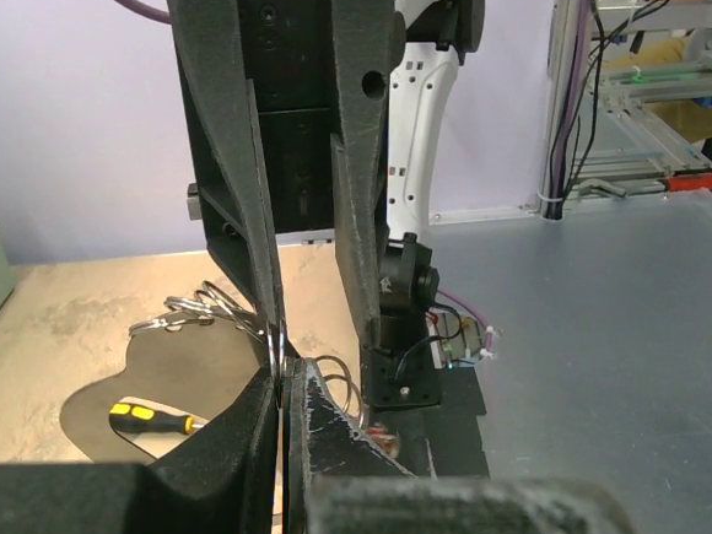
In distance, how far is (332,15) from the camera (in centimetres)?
16.5

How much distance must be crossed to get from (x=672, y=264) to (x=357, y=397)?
0.45 metres

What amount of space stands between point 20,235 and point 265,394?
941 mm

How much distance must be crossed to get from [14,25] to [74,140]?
166 millimetres

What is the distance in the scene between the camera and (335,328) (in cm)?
66.1

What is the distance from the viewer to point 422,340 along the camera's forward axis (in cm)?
57.5

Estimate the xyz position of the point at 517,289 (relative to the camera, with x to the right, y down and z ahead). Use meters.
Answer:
(0.204, 0.029, 0.688)

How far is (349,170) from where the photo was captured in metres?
0.16

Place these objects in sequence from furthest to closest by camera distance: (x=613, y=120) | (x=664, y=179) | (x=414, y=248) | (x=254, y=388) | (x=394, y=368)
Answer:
(x=613, y=120)
(x=664, y=179)
(x=394, y=368)
(x=414, y=248)
(x=254, y=388)

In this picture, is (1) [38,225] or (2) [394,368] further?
(1) [38,225]

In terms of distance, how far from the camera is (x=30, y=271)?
816mm

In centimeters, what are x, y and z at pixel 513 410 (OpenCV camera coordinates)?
(15.6, 14.3, 53.1)

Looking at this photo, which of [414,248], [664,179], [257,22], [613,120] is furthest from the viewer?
[613,120]

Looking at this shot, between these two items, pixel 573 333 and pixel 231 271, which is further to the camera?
pixel 573 333

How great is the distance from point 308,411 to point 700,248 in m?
0.79

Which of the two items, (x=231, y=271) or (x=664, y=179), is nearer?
(x=231, y=271)

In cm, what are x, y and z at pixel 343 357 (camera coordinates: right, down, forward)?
(-1.6, 10.6, 61.5)

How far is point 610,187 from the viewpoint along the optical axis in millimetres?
861

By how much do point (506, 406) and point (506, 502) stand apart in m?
0.54

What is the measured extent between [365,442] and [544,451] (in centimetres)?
46.2

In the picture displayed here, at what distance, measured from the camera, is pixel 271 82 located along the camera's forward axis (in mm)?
184

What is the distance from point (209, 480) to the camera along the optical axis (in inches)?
2.64

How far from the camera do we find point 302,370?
13.0 centimetres
